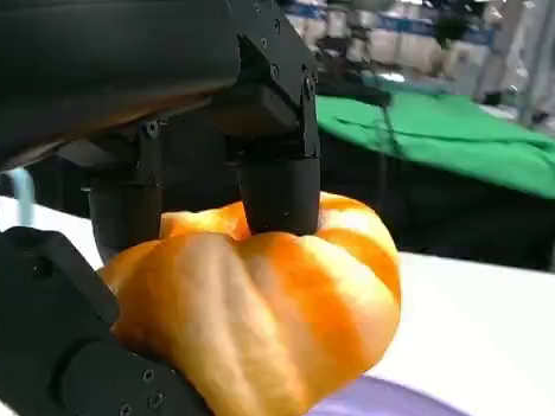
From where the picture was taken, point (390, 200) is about 0.666 metres away.
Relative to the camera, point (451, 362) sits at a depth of 0.327 metres.
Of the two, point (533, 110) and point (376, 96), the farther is point (533, 110).
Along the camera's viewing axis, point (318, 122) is 0.642 metres out.
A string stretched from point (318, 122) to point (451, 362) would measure 0.391 metres.
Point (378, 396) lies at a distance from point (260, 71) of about 0.201 metres.
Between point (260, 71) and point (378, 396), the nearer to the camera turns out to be point (260, 71).
